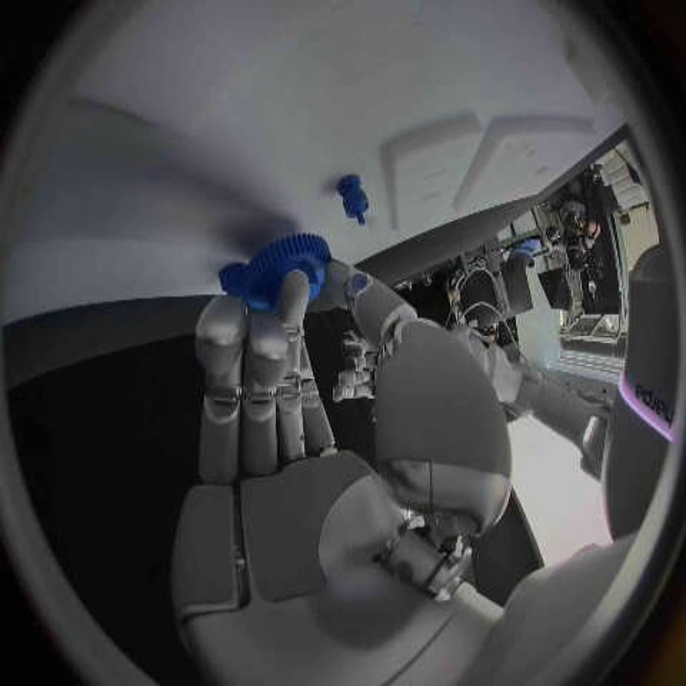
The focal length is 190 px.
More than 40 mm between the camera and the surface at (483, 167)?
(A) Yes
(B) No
A

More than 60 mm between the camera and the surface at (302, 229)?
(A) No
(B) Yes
B

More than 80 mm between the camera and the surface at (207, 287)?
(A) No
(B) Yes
B

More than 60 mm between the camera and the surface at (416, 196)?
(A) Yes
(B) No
A

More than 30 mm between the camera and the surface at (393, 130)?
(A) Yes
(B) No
A

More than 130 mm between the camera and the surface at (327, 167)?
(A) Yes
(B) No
B

